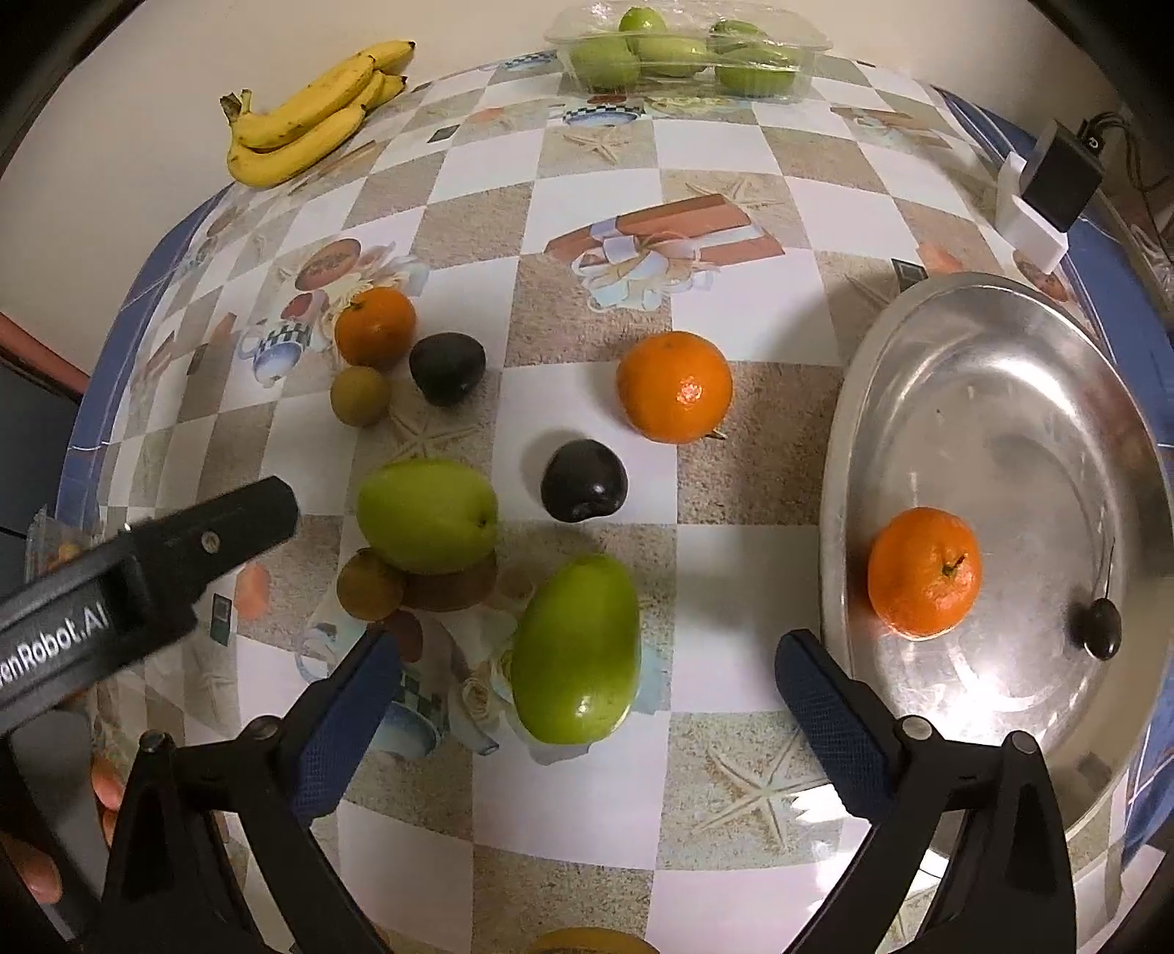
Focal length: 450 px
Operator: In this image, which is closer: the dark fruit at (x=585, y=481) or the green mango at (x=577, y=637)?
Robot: The green mango, I think.
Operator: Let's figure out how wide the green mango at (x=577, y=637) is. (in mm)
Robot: Probably around 34 mm.
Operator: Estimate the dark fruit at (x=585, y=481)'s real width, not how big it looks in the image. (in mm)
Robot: Somewhere near 26 mm.
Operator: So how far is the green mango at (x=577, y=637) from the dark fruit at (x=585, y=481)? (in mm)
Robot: About 46 mm.
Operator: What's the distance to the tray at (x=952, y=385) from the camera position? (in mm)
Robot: It's roughly 133 mm from the lens.
